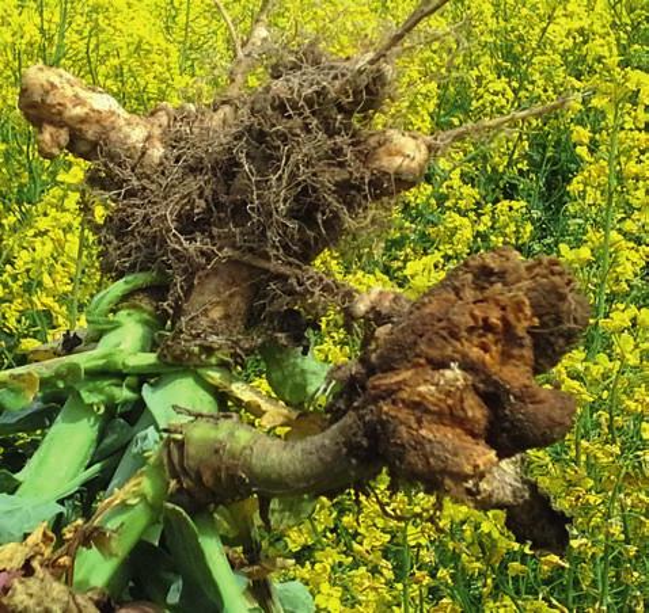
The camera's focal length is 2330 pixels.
In the actual world, the brown tuber-like growth at 416,392 is how far from the thick green stem at 265,461? No need to be exact. About 74 mm.
Find the distance between the brown tuber-like growth at 416,392 and the camera. No need to be exact. About 713 mm.
How much is the distance from the green stalk at 144,484 to point 287,214? No need to be exact. About 124 mm.
Which one is more in the foreground, the tangled root at 255,179 or point 435,364? Point 435,364.
From where the camera sits, does point 551,281 lie nearer than point 287,214? Yes.
I want to know how far the thick green stem at 265,461 is from the camera. No need to be exact. About 764 mm.
Estimate how far the tangled root at 255,179 lies from point 435,364 in the physical scene. No need to be exact. About 165 mm.
